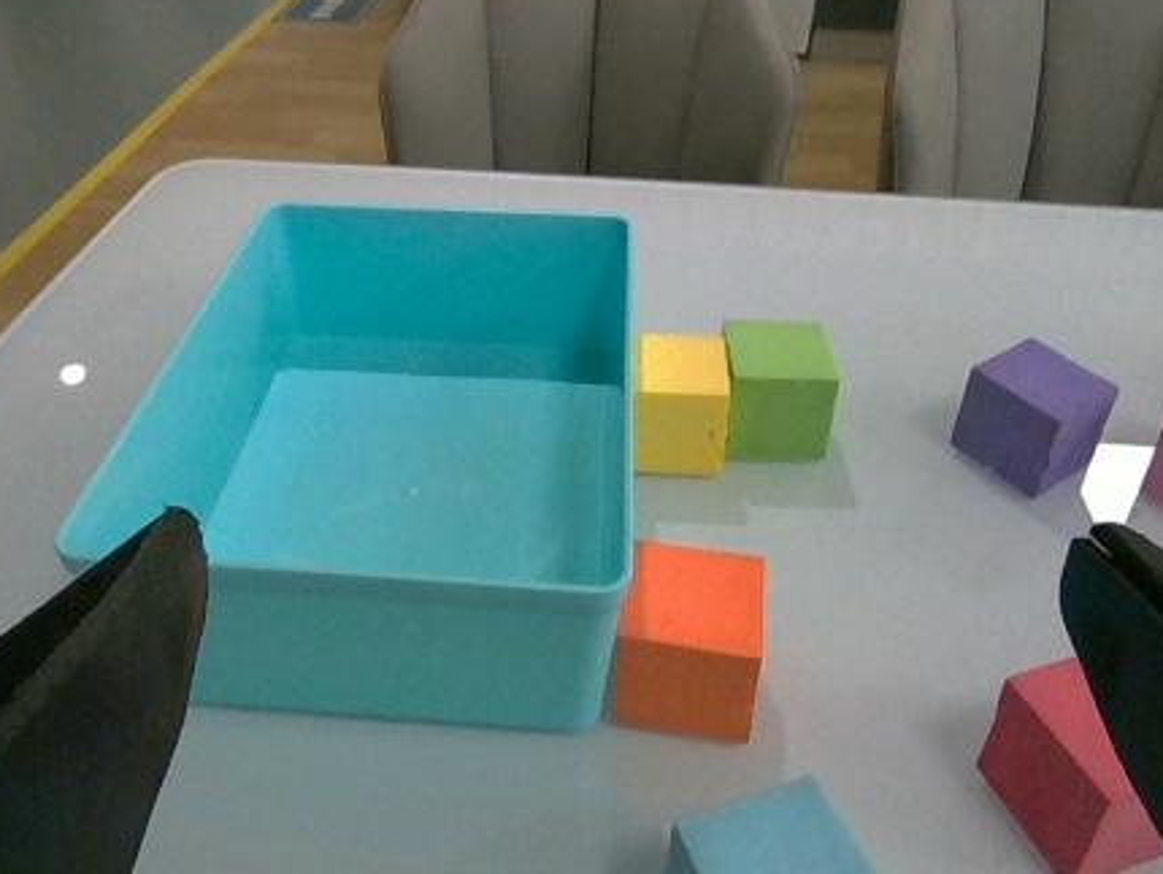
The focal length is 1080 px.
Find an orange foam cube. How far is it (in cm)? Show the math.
Position in the image: (688, 650)
Opposite edges: (677, 731), (703, 549)
Apparent size = √((703 − 677)² + (731 − 549)²) = 184 px
Real size ≈ 8.0 cm
Depth = focal length × real size / apparent size = 1080 × 8.0 / 184 = 47.0 cm
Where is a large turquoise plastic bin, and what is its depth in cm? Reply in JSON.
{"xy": [388, 412], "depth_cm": 68.0}
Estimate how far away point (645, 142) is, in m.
1.133
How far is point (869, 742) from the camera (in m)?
0.479
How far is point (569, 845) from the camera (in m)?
0.438
